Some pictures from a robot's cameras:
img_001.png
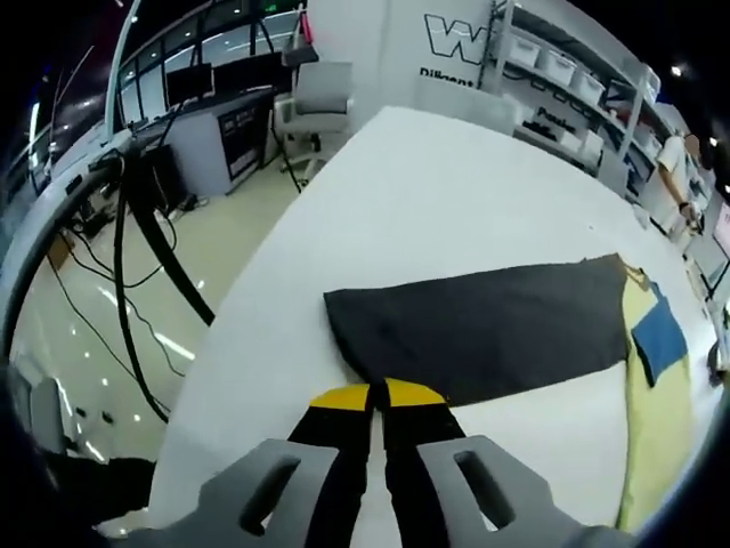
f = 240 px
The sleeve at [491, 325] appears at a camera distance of 16.3 centimetres.
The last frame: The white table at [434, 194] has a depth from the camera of 29.3 centimetres.
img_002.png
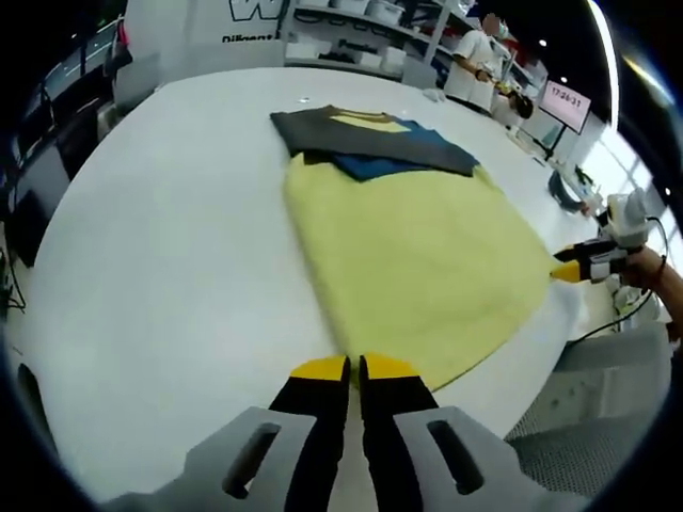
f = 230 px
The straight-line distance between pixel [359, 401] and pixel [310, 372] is 4.7 centimetres.
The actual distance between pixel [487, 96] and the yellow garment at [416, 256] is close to 169.7 centimetres.
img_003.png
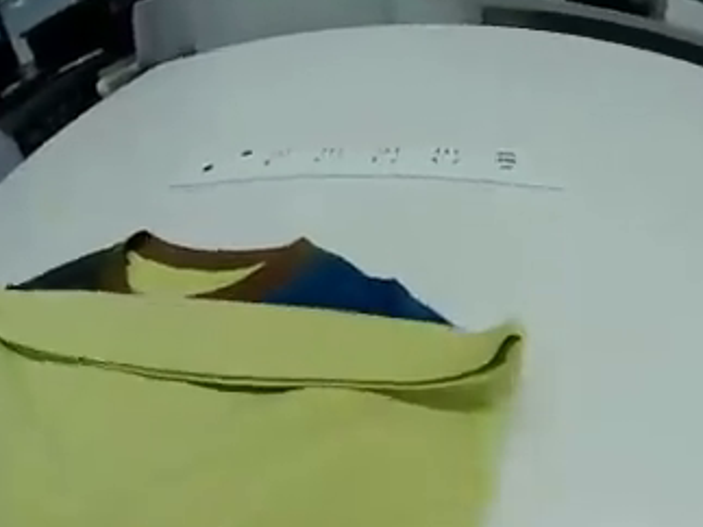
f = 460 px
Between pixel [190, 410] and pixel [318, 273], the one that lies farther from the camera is pixel [318, 273].
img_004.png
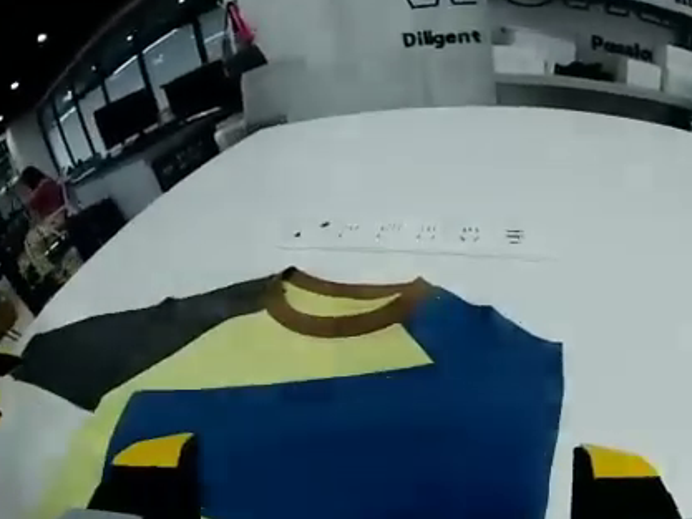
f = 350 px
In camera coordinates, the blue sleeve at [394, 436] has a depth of 17.6 centimetres.
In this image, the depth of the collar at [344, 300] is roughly 28.3 centimetres.
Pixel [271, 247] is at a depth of 39.0 centimetres.
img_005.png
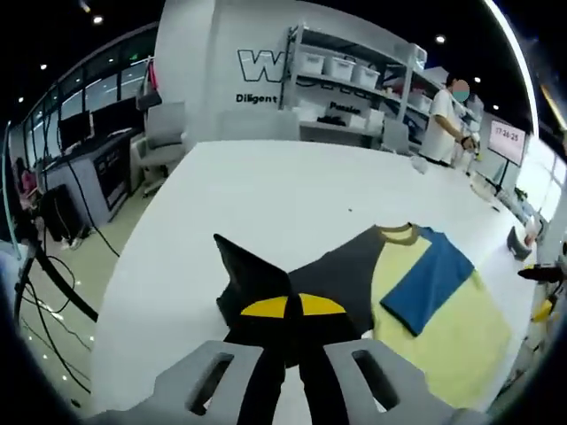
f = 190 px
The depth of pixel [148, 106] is 140.7 centimetres.
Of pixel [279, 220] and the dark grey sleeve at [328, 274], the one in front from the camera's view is the dark grey sleeve at [328, 274].
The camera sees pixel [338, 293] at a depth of 24.2 centimetres.
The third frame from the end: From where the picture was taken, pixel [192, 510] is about 12.5 centimetres away.
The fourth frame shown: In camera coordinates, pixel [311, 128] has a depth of 86.2 centimetres.
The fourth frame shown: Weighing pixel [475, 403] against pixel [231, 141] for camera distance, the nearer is pixel [475, 403].
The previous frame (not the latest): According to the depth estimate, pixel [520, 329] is 21.5 centimetres from the camera.
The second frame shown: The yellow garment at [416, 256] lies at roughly 18.2 centimetres from the camera.
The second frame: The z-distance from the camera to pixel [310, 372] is 8.7 centimetres.
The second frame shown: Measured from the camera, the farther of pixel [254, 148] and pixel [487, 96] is pixel [487, 96].
